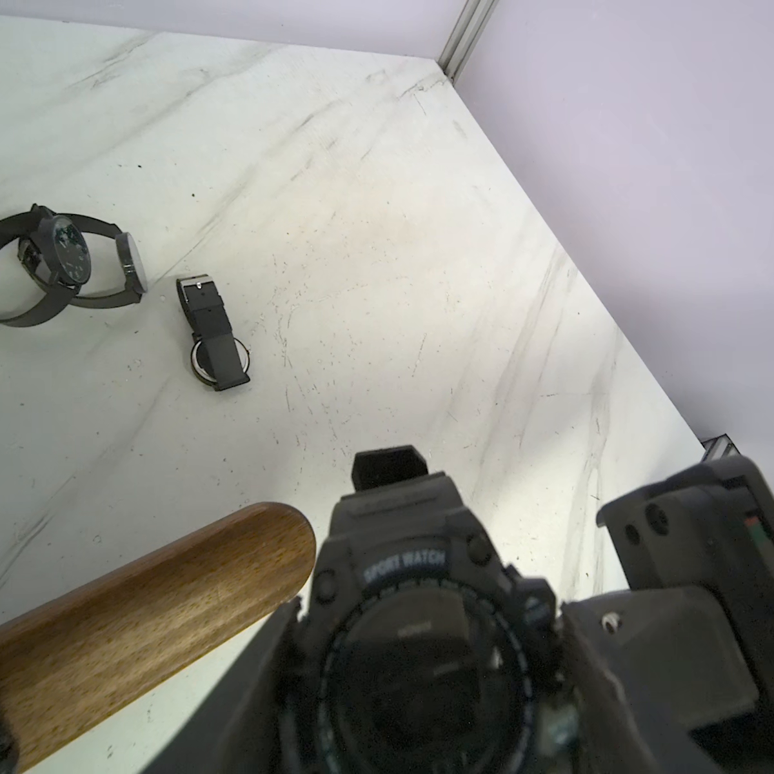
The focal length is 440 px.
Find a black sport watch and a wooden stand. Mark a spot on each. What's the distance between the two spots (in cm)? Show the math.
Black sport watch: pixel (424, 638), depth: about 7.8 cm
Wooden stand: pixel (97, 646), depth: about 17.8 cm
Difference across the image: about 14.8 cm
Depth difference = 17.8 - 7.8 = 10.0 cm
Distance = sqrt(difference across the image^2 + depth difference^2) = sqrt(14.8^2 + 10.0^2) = 17.9 cm
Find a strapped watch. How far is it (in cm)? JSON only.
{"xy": [50, 229], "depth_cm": 26.1}
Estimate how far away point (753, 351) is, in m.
0.603
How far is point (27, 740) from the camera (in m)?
0.163
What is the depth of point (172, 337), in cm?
32.6
